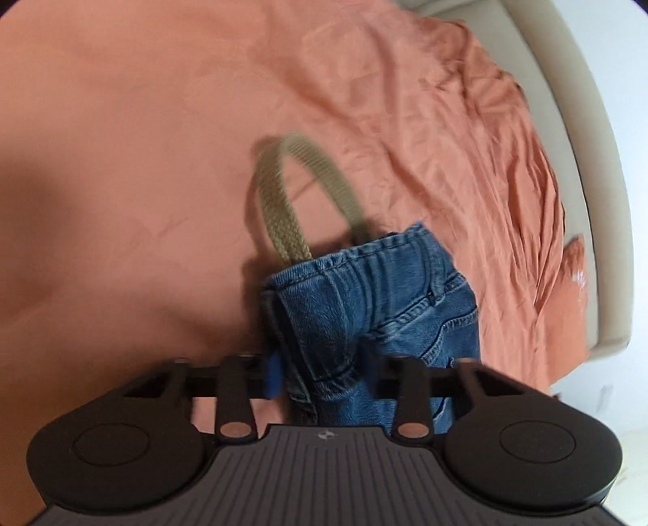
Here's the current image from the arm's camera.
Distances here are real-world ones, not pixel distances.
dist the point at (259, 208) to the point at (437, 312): 0.139 m
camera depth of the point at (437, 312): 0.202 m
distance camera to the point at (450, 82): 0.558 m
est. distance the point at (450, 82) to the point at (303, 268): 0.678 m
